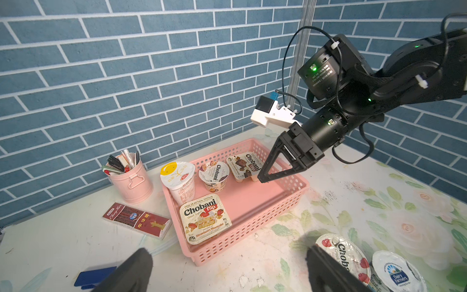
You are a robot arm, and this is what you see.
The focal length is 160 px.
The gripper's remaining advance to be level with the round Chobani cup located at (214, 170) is 370mm.
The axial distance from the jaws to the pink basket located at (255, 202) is 307mm.
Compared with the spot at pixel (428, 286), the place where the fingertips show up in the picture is higher.
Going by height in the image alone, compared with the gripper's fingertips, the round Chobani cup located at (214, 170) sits higher.
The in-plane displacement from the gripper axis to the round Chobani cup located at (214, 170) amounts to 41mm left and 179mm down.
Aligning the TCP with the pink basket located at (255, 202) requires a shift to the right.
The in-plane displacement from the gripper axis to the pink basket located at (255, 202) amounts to 80mm right and 241mm down.
